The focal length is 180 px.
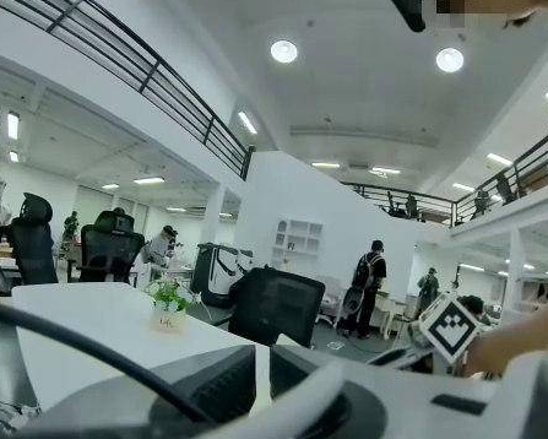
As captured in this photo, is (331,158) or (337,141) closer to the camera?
(337,141)

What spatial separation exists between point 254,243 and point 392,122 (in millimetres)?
5830

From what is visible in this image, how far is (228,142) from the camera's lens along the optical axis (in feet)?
13.418

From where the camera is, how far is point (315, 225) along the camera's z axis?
146.03 inches

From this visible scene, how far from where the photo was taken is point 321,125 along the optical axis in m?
6.408

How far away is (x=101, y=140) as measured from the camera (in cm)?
260.7

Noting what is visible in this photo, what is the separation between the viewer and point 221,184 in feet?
12.427

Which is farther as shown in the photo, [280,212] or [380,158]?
[380,158]

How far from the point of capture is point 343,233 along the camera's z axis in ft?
11.684

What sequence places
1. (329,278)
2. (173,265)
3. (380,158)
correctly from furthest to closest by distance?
(380,158) > (329,278) > (173,265)

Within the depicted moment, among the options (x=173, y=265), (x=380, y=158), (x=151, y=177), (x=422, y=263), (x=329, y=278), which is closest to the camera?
(x=173, y=265)

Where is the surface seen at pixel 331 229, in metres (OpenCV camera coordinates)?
(1.153, 0.191, 3.636)

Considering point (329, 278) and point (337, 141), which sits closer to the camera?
point (329, 278)

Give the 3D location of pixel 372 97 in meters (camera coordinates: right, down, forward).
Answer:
(2.848, -3.622, 4.753)

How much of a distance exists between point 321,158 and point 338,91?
325.9cm

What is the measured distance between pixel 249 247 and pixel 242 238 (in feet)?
0.968

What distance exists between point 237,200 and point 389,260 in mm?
3819

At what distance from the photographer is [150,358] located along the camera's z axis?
1.066ft

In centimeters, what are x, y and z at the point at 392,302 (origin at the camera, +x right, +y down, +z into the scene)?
(208.7, 134.8, 270.0)

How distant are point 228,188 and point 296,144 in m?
4.582

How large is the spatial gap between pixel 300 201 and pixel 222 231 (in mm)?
3632

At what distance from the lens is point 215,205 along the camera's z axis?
3672mm

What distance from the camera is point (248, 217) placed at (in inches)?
169.58
